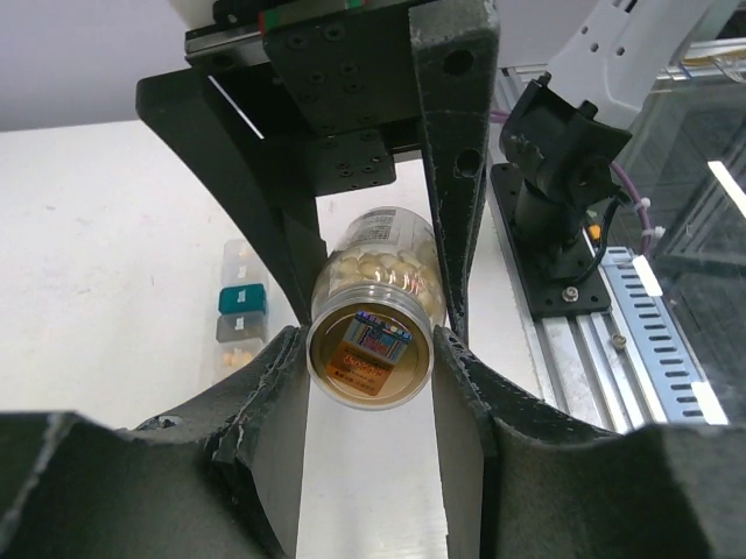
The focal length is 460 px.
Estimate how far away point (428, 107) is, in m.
0.13
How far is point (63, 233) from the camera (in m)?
0.50
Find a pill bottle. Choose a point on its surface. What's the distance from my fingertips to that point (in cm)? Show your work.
Where the fingertips would meet: at (373, 339), depth ≈ 14.9 cm
Pill bottle: at (379, 302), depth ≈ 13.4 cm
Forward = object depth − fingertip depth = 13.4 − 14.9 = -1.5 cm
Right of the fingertips ≈ 0.2 cm
Down from the fingertips ≈ -1.3 cm
Total distance = √(forward² + right² + down²) = √((-1.5)² + 0.2² + (-1.3)²) = 2.0 cm
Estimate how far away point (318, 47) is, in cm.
12.4
